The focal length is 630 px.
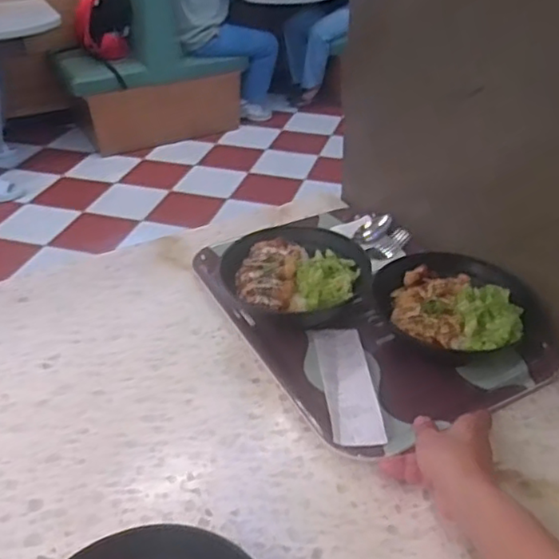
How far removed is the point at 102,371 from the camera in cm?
73.6

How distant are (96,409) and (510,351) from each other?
47.3cm

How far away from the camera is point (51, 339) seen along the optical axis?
0.79 m

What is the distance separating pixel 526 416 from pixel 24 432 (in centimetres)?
53.1

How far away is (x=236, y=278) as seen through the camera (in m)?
0.78

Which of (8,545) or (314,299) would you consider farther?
(314,299)

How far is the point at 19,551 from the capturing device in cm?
55.6

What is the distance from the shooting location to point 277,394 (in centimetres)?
69.4

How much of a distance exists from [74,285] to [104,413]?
0.25 meters

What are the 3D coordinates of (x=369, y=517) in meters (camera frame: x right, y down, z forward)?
(0.082, 0.217, 0.573)

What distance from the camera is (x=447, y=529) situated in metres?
0.56

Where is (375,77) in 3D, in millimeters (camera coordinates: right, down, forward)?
(137, -287, 886)

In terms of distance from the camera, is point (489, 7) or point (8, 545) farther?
point (489, 7)

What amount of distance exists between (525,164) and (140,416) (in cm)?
52.4

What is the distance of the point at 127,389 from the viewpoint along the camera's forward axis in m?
0.71

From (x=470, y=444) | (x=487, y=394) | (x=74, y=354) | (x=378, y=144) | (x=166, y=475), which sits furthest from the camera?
(x=378, y=144)

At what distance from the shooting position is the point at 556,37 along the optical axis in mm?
639

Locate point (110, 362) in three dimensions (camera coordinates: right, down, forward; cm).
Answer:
(-19.9, 9.8, 75.0)

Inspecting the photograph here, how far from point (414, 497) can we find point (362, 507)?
0.171 ft

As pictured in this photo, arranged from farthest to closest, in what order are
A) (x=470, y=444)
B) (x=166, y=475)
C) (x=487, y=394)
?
(x=487, y=394), (x=166, y=475), (x=470, y=444)

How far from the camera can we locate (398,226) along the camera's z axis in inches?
36.25

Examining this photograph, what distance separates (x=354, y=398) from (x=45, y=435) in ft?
1.06

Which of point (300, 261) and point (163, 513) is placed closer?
point (163, 513)
